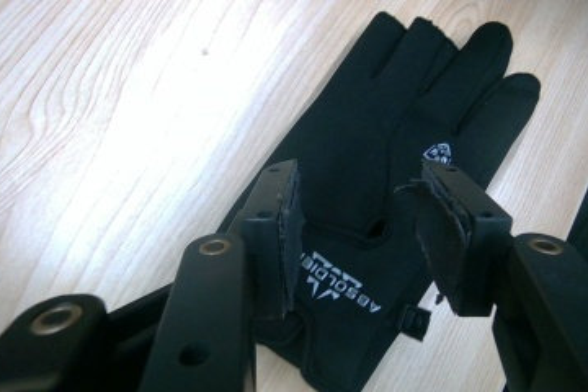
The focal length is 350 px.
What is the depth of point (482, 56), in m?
0.202
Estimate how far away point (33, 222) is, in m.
0.168
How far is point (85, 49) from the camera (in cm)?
19.0
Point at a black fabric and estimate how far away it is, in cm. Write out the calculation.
Position in the image: (417, 102)
Edges: (273, 349), (453, 46)
Apparent size = √((453 − 273)² + (349 − 46)²) = 352 px
True size ≈ 18.6 cm
Distance = focal length × true size / apparent size = 350 × 18.6 / 352 = 18.5 cm
